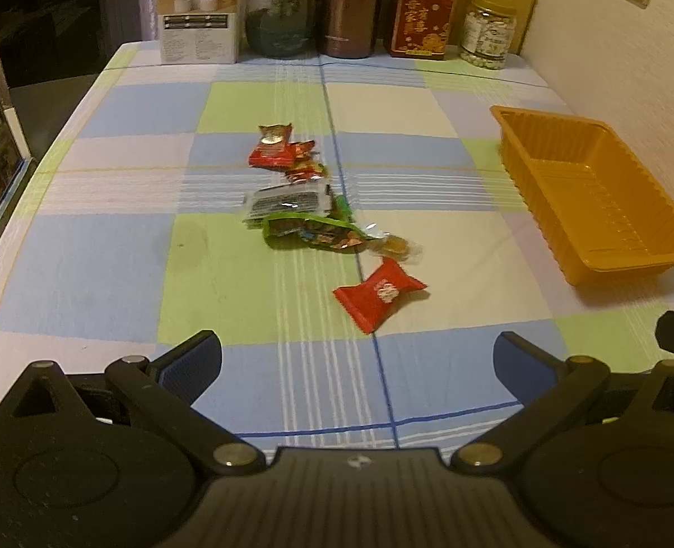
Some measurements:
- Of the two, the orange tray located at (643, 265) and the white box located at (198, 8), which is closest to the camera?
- Looks like the orange tray.
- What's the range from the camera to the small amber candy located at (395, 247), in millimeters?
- Close to 387 mm.
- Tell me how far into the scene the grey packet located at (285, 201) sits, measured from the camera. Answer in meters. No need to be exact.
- It's about 0.39 m away.
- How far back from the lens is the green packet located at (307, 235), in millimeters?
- Around 377 mm.
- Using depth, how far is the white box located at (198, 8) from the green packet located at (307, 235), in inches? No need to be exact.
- Best guess: 18 in.
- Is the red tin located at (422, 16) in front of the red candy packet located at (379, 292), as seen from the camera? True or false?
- False.
